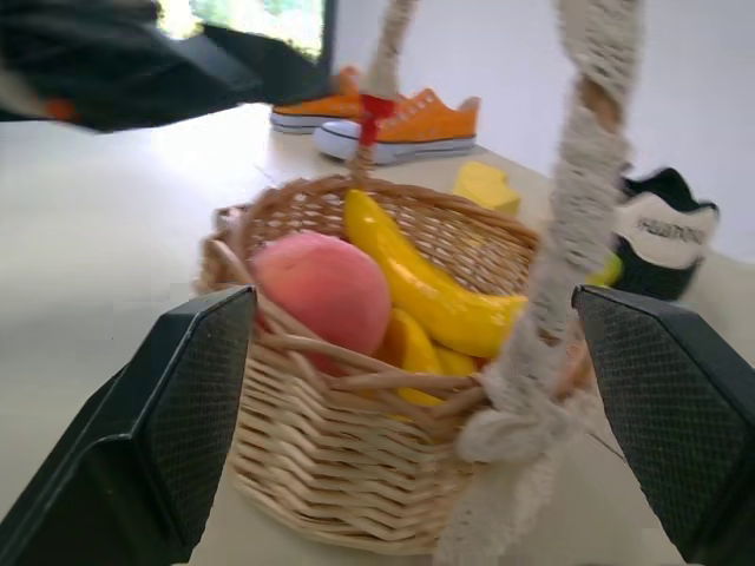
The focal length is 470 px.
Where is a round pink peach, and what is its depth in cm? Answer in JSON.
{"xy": [325, 289], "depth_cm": 17.7}
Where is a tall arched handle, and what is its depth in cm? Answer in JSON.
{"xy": [555, 235], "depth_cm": 11.8}
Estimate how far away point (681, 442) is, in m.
0.067
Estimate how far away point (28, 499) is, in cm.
5.0
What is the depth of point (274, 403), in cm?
16.2
